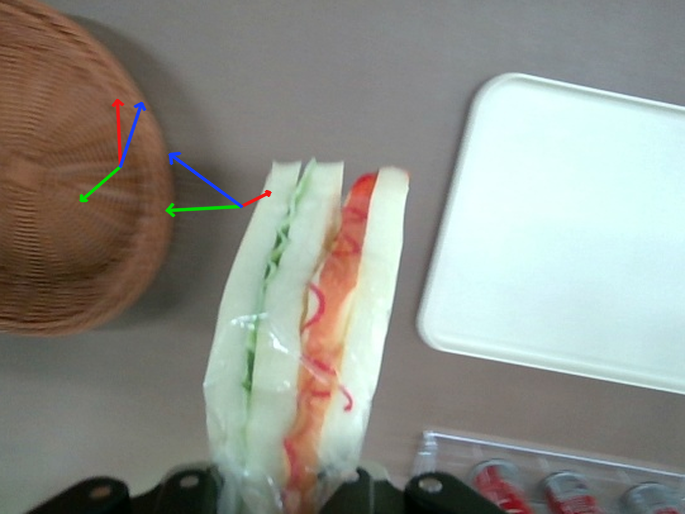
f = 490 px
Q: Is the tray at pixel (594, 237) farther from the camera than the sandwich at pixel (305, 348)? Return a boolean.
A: True
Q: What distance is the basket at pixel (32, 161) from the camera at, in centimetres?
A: Close to 45.4 cm.
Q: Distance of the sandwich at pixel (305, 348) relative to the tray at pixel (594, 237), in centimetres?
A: Best guess: 41.3 cm.
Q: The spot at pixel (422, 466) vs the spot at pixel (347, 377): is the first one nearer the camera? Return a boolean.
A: False
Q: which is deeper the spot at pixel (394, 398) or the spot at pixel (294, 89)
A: The spot at pixel (394, 398) lies farther out.
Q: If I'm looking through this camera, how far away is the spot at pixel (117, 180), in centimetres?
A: 45.6 cm.
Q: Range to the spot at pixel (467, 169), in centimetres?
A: That's 44.8 cm.
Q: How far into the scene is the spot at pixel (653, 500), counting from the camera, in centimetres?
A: Looks like 51.2 cm.
